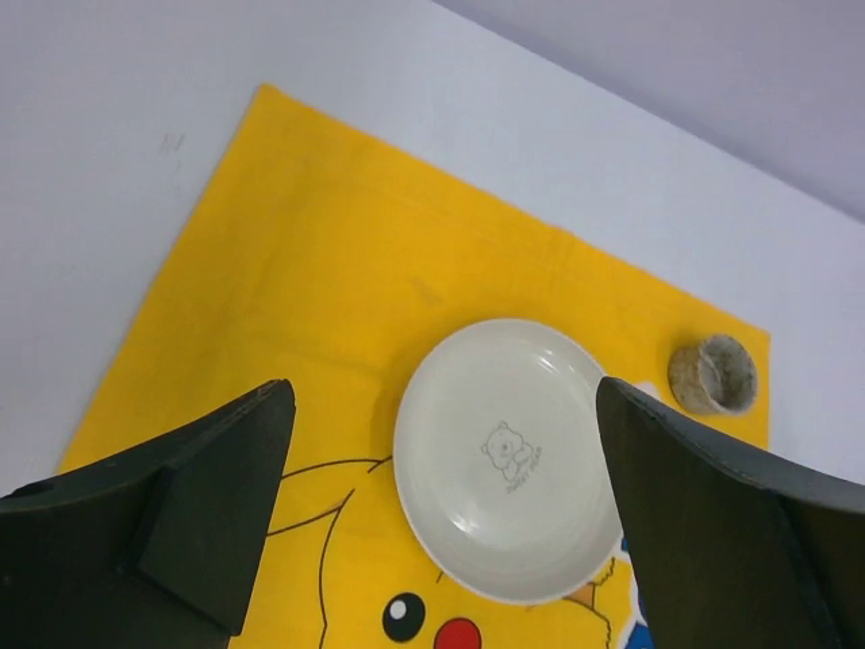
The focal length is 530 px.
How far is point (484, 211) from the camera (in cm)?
44.9
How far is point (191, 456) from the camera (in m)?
0.091
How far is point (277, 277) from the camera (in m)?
0.367
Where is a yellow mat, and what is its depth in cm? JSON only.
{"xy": [311, 283], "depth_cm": 37.6}
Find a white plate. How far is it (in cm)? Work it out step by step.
Position in the image: (510, 459)
Edges: (486, 321), (520, 604)
Apparent span = sqrt((520 - 486)^2 + (604 - 321)^2) = 285 px
True span: about 19.5 cm
Depth = focal length * true span / apparent span = 530 * 19.5 / 285 = 36.3 cm
